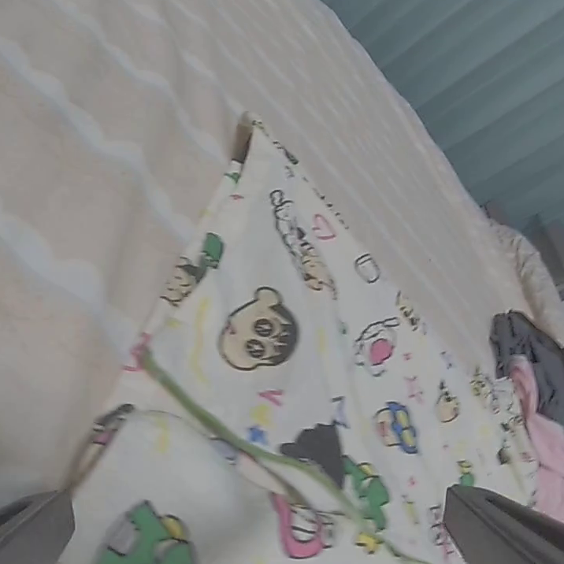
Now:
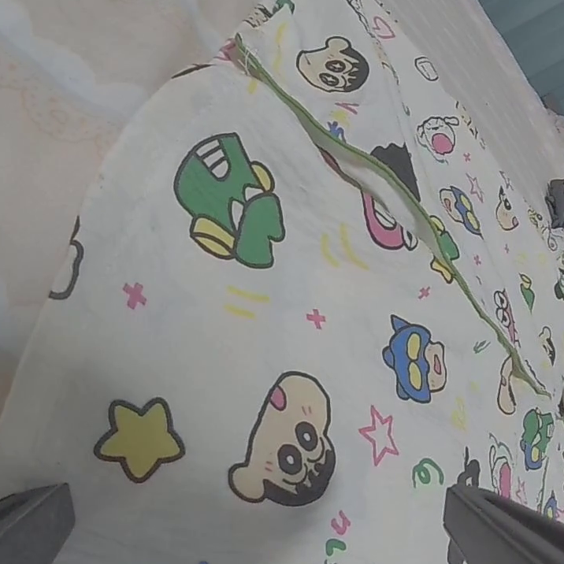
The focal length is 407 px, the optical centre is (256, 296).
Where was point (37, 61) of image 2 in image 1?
out of view
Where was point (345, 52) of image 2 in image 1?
[275, 309]
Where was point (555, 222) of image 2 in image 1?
[499, 367]
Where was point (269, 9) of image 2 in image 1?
[194, 267]
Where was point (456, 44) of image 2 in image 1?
[402, 195]
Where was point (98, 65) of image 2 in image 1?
out of view
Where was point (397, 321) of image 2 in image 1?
out of view
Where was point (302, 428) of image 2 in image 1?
out of view
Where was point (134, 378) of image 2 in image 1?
out of view
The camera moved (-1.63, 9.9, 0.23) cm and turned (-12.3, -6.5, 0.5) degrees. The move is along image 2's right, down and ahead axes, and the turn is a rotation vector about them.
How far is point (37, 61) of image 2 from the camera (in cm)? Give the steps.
In image 1: out of view, so can't triangulate
Depth by eye ~ 11.0 cm
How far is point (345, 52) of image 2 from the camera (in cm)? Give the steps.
In image 1: (275, 309)
Lens distortion: too large to triangulate
Depth by eye ~ 20.6 cm
